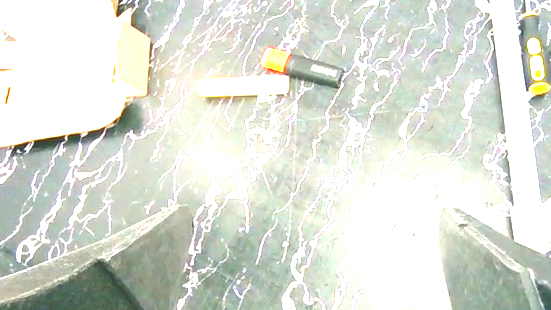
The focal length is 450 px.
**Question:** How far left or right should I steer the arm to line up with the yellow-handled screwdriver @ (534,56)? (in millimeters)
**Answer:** right: 229

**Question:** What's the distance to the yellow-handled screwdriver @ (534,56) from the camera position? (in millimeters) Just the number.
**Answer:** 484

